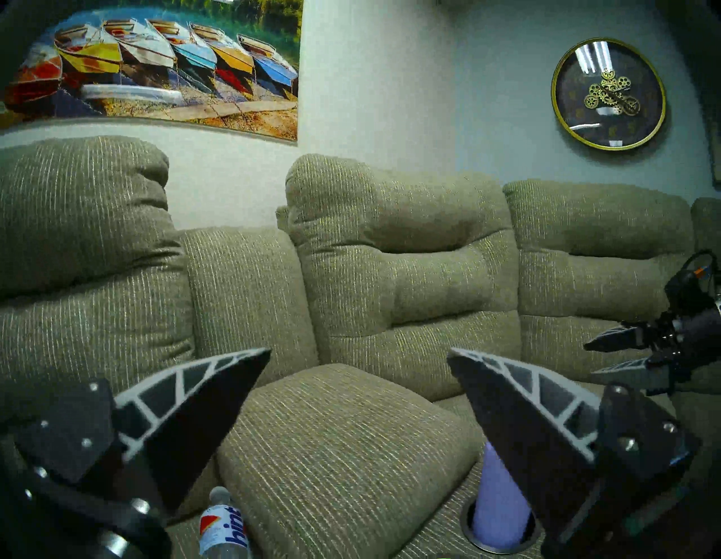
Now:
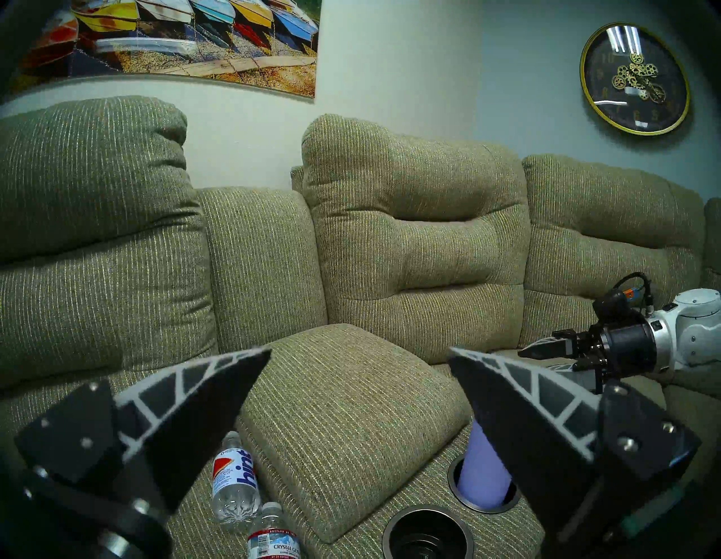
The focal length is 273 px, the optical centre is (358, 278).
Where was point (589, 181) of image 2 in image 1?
[571, 201]
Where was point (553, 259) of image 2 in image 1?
[545, 281]
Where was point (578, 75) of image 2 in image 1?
[550, 100]
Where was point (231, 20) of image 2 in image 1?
[213, 66]
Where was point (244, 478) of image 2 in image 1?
[233, 537]
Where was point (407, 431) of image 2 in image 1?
[411, 478]
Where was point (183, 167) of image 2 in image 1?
[164, 207]
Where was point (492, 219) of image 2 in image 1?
[479, 246]
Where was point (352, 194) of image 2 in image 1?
[338, 230]
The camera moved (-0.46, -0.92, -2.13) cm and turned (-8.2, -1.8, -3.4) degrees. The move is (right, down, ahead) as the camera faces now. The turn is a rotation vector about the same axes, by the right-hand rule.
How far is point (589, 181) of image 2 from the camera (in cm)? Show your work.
Same point in image 1: (571, 201)
Lens distortion: too large to triangulate
Estimated depth ≈ 77.5 cm
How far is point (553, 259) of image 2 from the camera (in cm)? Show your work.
Same point in image 1: (545, 281)
Lens distortion: too large to triangulate
Estimated depth ≈ 81.7 cm
